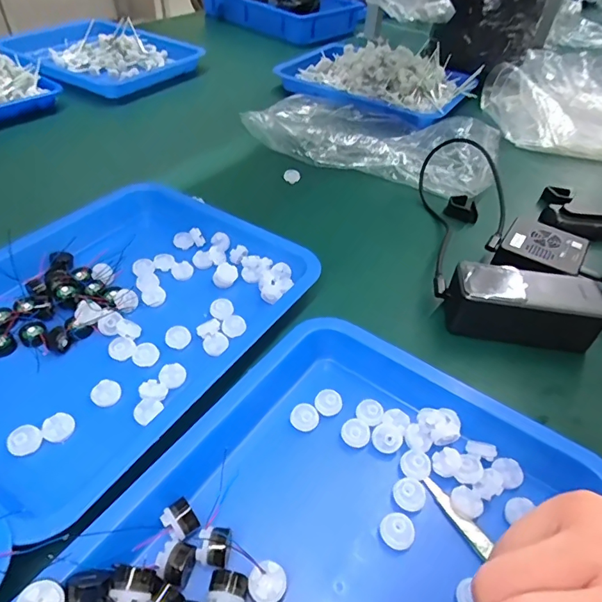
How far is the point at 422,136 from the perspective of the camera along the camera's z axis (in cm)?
70.5

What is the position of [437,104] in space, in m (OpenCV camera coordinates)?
(0.223, -0.321, 0.753)

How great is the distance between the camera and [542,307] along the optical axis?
397mm

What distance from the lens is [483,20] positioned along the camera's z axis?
2.722 feet

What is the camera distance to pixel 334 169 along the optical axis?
632mm

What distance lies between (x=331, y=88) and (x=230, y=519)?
719mm

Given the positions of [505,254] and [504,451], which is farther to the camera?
[505,254]

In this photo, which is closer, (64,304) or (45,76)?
(64,304)

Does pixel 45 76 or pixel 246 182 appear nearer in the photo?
pixel 246 182

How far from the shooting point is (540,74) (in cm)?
83.8

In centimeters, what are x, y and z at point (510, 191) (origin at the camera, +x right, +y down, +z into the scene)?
(32.5, -17.0, 71.6)

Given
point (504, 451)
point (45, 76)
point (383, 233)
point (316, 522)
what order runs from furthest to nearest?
point (45, 76) → point (383, 233) → point (504, 451) → point (316, 522)

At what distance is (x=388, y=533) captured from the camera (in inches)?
11.41

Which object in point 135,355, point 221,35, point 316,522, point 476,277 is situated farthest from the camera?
point 221,35

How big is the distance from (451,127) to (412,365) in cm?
45.8

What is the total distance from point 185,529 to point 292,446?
0.306 feet

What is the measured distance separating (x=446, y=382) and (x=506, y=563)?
0.723ft

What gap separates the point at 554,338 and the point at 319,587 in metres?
0.296

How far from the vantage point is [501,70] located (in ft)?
2.759

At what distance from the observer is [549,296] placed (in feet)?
1.316

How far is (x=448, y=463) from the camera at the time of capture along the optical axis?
0.320 metres

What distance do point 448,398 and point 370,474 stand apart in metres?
0.082

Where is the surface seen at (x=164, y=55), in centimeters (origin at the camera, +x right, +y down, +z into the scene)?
(-25.9, -46.8, 87.7)
